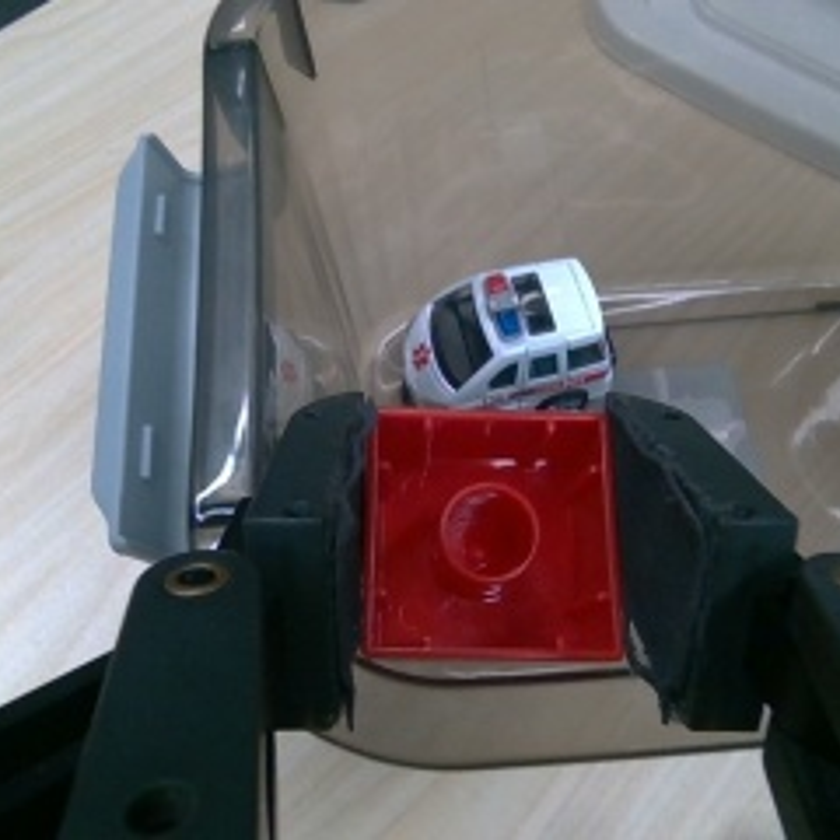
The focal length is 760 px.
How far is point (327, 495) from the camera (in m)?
0.08
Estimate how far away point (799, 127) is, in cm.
29.3
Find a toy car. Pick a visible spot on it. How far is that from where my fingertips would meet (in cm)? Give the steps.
Where the fingertips would meet: at (484, 470), depth: about 11.4 cm
Toy car: at (512, 341), depth: about 21.6 cm
Forward = object depth - fingertip depth = 21.6 - 11.4 = 10.2 cm
Right of the fingertips: about 1.7 cm
Down from the fingertips: about -3.0 cm
Distance = sqrt(forward^2 + right^2 + down^2) = sqrt(10.2^2 + 1.7^2 + (-3.0)^2) = 10.8 cm
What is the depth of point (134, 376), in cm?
13.7
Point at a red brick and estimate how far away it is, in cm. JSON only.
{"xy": [491, 533], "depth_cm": 10.2}
